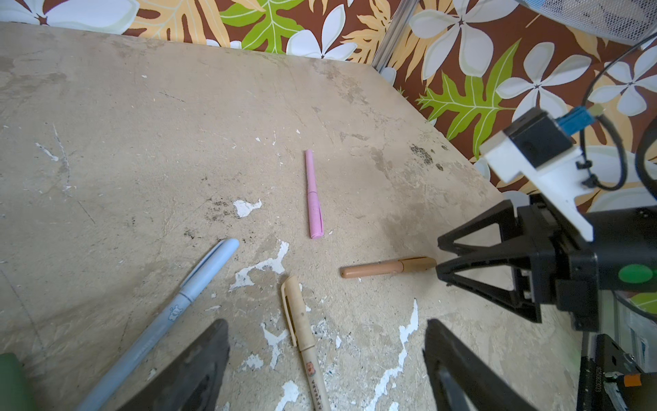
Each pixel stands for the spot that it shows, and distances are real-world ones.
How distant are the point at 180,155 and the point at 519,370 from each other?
1.491 feet

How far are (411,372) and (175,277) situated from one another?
0.227 m

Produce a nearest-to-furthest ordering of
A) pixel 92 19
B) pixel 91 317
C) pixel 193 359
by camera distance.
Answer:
pixel 193 359 < pixel 91 317 < pixel 92 19

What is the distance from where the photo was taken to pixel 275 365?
182mm

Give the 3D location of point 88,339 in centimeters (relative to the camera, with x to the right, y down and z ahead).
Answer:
(-15.6, 8.4, 15.1)

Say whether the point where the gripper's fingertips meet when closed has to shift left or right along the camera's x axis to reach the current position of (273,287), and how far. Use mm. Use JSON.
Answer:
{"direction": "left", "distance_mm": 49}

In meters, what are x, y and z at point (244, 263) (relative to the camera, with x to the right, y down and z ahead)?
(-0.078, 0.053, 0.217)

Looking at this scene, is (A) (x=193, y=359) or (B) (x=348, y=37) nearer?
(A) (x=193, y=359)

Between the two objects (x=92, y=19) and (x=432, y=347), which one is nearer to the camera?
(x=432, y=347)

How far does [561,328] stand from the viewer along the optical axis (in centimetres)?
34.2

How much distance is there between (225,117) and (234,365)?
27.7cm

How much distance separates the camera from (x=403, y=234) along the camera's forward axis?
1.063 feet

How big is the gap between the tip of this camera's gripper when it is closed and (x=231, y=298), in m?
0.133

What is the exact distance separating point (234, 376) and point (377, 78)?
685mm

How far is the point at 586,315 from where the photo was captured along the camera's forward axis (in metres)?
0.160

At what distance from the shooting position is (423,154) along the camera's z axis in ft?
1.594

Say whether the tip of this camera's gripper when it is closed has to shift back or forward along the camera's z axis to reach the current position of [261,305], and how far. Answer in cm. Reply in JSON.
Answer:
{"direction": "forward", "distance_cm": 10.9}

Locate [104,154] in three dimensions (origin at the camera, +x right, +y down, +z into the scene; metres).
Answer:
(-0.216, -0.044, 0.224)

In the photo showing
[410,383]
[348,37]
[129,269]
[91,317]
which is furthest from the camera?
[348,37]

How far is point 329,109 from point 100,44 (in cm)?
33.7

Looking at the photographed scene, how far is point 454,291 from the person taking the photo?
0.300m

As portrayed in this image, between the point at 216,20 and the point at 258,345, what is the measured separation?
50.6cm

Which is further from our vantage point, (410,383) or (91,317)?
(410,383)

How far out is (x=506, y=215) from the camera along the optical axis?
0.228 m

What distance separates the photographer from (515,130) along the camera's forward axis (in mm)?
168

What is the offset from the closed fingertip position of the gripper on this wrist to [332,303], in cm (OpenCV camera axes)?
(0.6, 4.2, 13.4)

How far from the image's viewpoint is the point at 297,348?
195 millimetres
